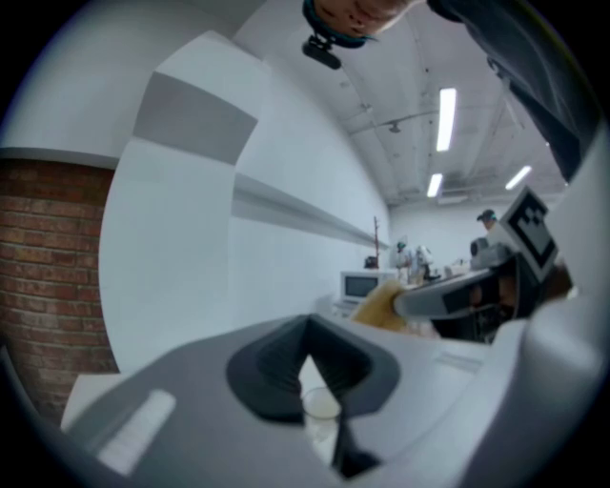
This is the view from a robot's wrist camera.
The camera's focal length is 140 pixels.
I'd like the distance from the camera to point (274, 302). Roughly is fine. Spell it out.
thirty-three inches
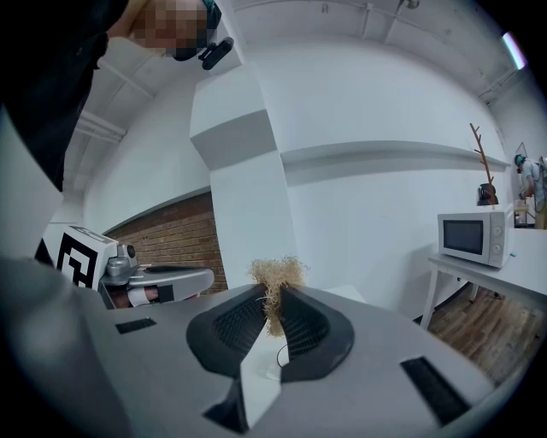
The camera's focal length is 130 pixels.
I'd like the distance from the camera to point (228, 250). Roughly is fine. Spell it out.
twenty-six inches
